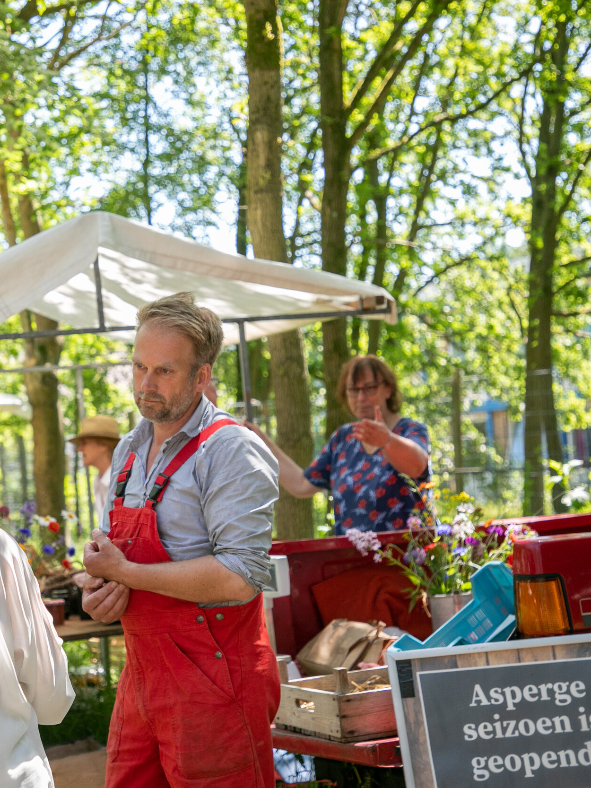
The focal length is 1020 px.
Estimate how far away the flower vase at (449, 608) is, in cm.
427.7
